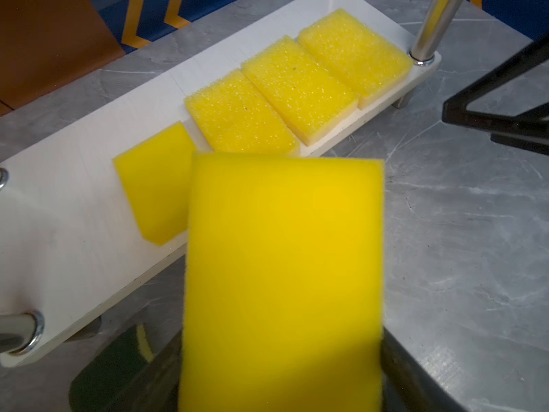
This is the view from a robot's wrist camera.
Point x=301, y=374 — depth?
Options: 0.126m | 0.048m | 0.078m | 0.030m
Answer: 0.078m
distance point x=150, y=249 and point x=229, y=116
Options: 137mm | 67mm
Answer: 137mm
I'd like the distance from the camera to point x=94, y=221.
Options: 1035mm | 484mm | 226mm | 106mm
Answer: 226mm
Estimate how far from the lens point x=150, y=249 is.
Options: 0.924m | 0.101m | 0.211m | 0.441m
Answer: 0.211m
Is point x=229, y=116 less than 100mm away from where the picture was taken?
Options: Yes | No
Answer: No
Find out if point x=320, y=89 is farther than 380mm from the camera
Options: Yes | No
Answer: No
